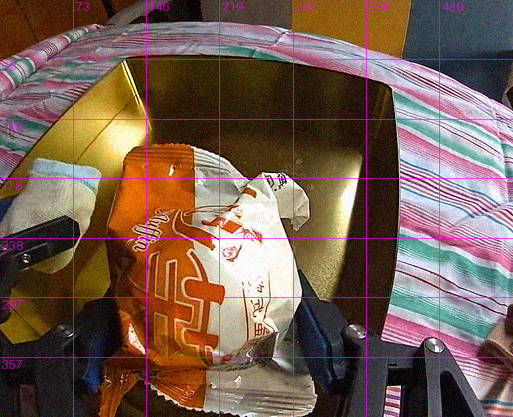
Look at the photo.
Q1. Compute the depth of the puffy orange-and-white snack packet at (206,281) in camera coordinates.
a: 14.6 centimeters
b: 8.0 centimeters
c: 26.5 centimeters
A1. b

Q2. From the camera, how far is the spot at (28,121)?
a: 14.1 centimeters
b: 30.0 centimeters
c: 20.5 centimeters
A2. b

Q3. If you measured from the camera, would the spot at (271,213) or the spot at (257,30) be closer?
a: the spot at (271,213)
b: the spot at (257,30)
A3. a

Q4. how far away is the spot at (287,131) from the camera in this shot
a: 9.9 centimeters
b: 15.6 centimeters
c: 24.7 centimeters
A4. c

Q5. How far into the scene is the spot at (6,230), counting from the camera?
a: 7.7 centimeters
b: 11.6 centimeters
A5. b

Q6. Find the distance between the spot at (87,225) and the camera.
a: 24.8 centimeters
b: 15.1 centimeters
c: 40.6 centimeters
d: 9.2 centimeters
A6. b

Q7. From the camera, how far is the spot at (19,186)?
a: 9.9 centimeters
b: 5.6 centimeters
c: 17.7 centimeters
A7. c

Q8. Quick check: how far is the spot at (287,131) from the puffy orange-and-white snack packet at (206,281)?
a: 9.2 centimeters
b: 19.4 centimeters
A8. b

